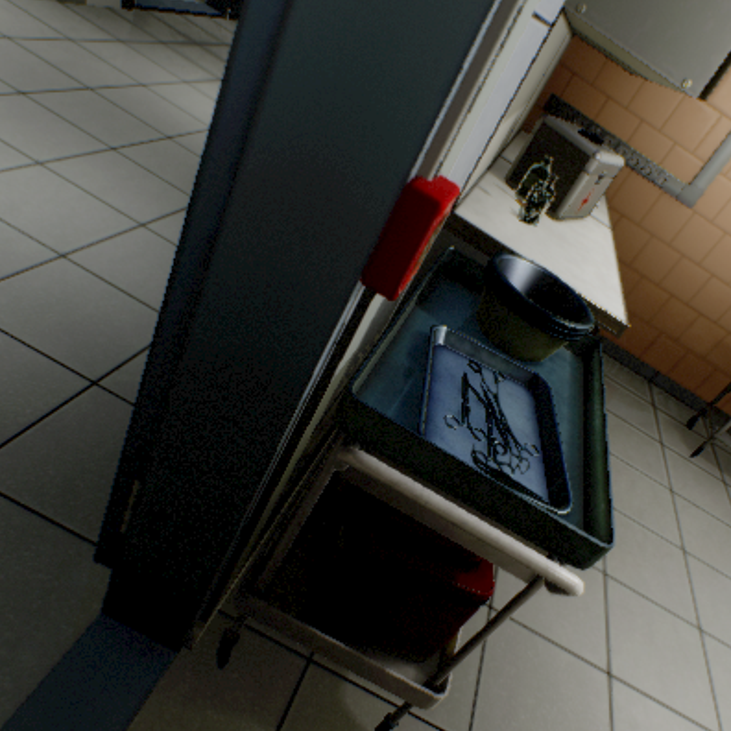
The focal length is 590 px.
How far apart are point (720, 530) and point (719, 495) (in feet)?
1.31

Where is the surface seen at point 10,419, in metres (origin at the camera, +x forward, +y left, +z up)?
(1.76, 0.98, -0.17)

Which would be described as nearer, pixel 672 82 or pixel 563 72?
pixel 672 82

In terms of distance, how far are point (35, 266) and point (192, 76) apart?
304cm

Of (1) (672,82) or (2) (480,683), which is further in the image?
(2) (480,683)

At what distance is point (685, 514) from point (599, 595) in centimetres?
117

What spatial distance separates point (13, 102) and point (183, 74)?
1.76 m

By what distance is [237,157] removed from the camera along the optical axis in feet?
3.06

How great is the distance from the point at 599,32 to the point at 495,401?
38.2 inches

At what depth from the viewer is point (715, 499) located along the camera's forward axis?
10.9 ft

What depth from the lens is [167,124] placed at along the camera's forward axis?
391cm

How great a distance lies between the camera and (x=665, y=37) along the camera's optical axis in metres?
1.46

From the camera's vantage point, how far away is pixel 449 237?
1.83m

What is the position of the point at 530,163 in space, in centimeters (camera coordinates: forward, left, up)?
(235, -65, 76)

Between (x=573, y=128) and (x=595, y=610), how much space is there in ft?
6.24

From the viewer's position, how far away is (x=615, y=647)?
2.01 m

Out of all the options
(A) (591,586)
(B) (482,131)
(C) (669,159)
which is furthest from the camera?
(C) (669,159)

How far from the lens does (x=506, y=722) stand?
5.21ft

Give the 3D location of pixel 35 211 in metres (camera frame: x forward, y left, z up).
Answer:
(2.61, 1.29, 0.59)

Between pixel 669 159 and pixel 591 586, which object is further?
pixel 669 159

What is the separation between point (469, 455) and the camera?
1.09 m

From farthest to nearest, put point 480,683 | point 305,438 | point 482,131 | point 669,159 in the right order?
1. point 669,159
2. point 480,683
3. point 482,131
4. point 305,438

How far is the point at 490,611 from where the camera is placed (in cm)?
190
